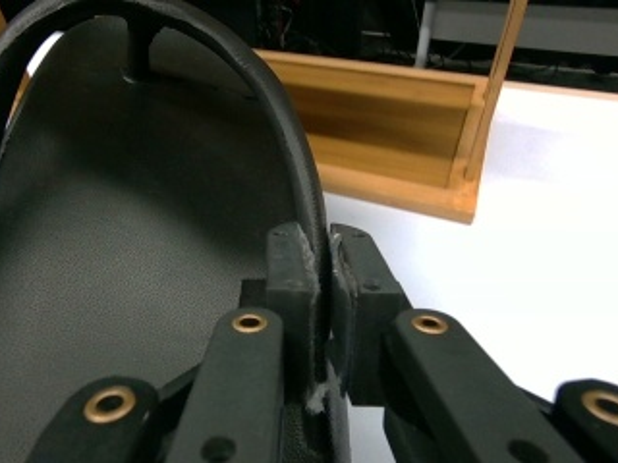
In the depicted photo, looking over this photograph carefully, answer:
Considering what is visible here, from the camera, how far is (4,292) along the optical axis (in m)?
0.15

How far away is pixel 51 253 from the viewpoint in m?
0.16

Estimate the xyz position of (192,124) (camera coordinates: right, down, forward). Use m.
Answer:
(-0.050, -0.046, 0.176)

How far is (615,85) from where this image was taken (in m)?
1.90

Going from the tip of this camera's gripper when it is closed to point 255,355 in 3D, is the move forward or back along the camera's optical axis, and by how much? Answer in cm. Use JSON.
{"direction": "back", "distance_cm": 5.0}

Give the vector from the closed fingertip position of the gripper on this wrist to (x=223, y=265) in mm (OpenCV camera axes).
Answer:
(-31, 5, 34)

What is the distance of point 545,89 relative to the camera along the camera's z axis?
42.1 centimetres

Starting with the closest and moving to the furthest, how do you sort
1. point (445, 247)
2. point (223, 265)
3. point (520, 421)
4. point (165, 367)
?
point (520, 421)
point (165, 367)
point (223, 265)
point (445, 247)

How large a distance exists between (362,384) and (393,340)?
13 millimetres

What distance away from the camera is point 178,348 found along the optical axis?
0.13 meters

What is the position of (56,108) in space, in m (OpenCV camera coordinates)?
(-0.115, -0.056, 0.183)

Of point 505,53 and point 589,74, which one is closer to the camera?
point 505,53

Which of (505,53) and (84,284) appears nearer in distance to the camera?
(84,284)

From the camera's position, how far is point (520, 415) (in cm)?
5.4

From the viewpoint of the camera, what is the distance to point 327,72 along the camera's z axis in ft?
1.48

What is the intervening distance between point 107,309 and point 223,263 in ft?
0.14

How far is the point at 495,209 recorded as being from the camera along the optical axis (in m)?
0.28

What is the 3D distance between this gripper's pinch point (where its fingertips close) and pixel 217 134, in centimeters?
8.6

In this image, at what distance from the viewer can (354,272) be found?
0.275 feet

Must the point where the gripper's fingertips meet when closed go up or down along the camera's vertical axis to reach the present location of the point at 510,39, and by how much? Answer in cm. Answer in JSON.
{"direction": "up", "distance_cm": 11.0}

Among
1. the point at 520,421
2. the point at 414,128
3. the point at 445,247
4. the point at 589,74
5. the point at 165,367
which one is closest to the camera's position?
the point at 520,421

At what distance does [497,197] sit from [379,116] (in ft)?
0.42

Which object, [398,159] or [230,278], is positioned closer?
[230,278]

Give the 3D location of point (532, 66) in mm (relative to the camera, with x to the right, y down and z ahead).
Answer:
(1050, -782, 2051)

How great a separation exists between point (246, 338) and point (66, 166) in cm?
14.9

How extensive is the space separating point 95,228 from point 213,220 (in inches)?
1.92

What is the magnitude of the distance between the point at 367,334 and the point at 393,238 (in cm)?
19.1
